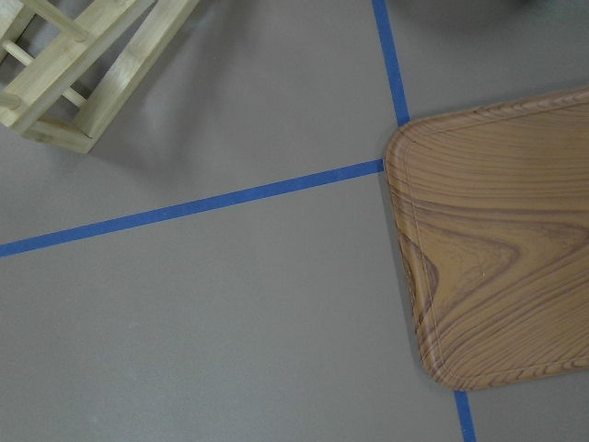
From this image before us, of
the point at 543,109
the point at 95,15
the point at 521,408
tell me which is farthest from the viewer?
the point at 521,408

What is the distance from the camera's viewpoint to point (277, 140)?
34.2 cm

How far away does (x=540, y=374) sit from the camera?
330 mm

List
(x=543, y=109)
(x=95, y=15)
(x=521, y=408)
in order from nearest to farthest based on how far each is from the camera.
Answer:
(x=95, y=15)
(x=543, y=109)
(x=521, y=408)

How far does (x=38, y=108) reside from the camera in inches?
10.18

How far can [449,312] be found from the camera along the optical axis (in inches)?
12.98

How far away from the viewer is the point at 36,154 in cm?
35.1

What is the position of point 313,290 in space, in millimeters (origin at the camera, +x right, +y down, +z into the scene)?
(15, 54, 346)

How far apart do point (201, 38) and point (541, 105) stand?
0.876 feet

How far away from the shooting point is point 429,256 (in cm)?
32.8

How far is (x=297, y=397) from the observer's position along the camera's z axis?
1.149ft

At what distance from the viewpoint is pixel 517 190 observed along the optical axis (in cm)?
32.3

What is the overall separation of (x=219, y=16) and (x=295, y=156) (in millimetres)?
126

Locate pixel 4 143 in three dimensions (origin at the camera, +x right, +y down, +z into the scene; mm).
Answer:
(-240, -66, 352)

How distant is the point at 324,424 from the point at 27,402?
25.1 centimetres

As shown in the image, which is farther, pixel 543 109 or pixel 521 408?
pixel 521 408

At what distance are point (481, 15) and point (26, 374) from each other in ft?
1.54

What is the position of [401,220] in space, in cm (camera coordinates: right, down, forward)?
(8.3, -0.2, 33.1)

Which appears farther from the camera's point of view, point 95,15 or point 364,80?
point 364,80

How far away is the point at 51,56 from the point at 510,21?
0.33 m

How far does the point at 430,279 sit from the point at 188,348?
202mm

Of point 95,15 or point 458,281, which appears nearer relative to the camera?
point 95,15

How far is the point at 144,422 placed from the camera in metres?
0.36
